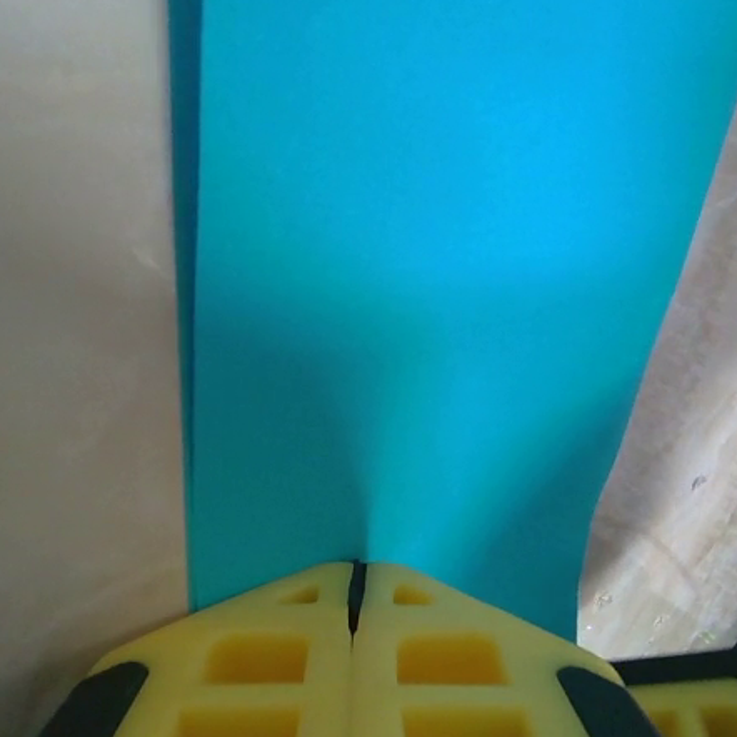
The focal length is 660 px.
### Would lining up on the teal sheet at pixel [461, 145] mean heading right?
Yes.

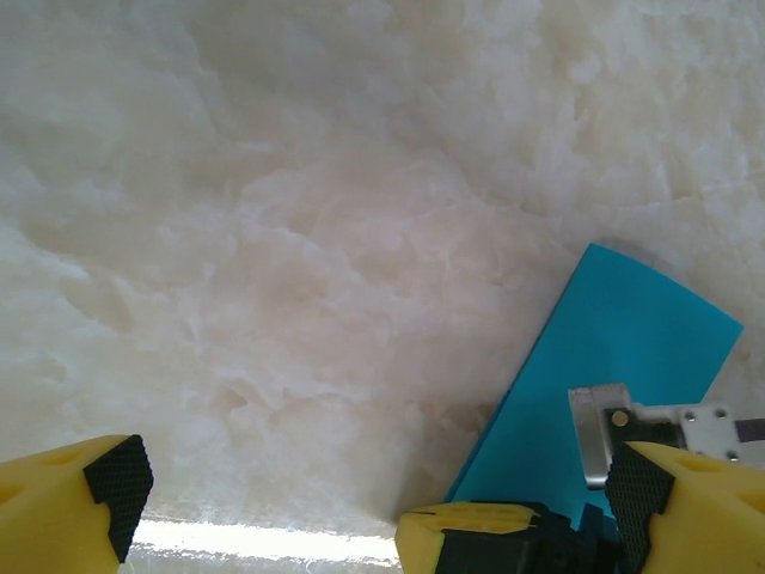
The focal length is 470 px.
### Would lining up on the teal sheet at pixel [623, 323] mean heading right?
Yes.

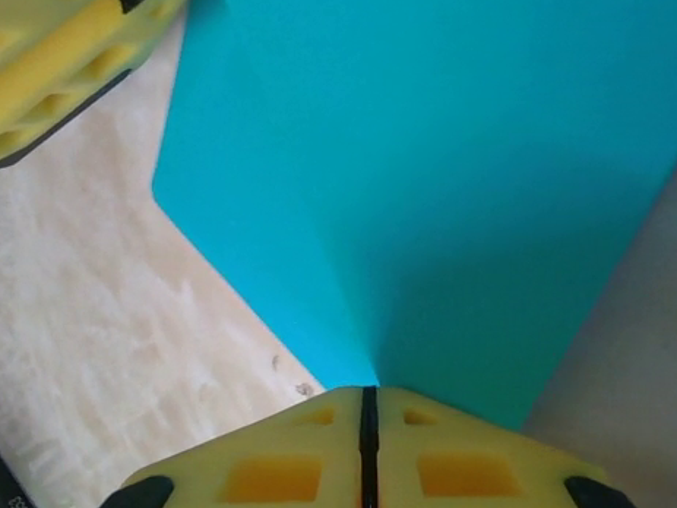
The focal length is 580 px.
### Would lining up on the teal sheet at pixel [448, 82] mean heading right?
Yes.

